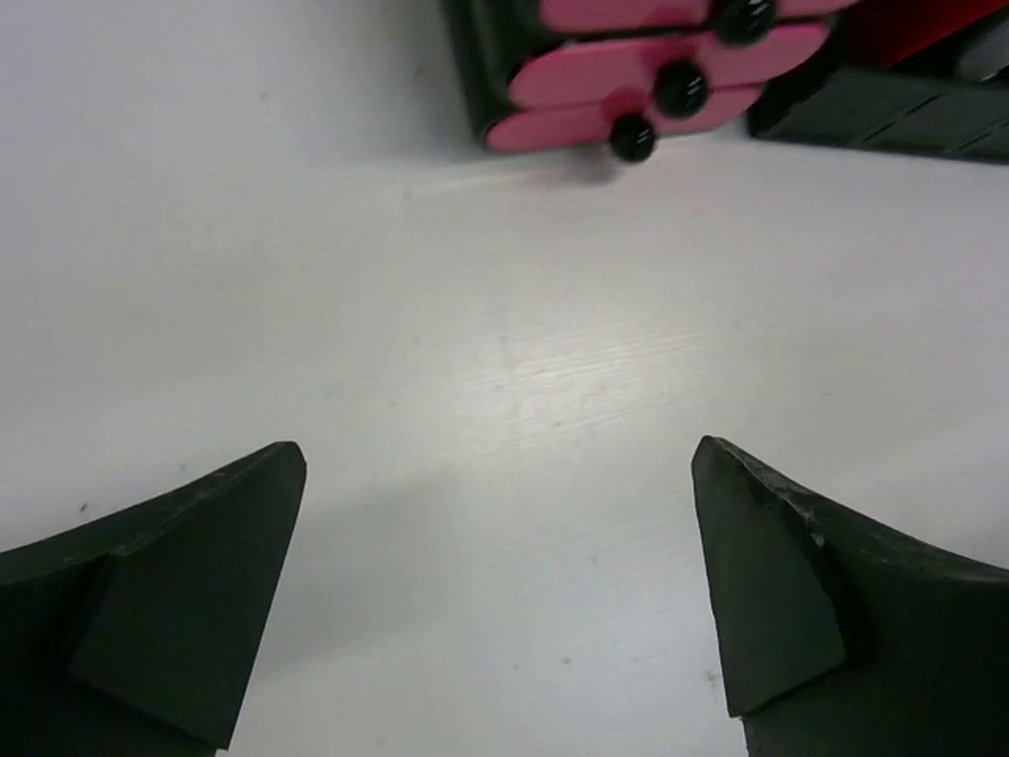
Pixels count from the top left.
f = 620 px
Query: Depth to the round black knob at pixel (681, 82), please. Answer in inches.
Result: 12.2 inches.
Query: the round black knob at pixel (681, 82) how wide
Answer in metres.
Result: 0.027 metres.
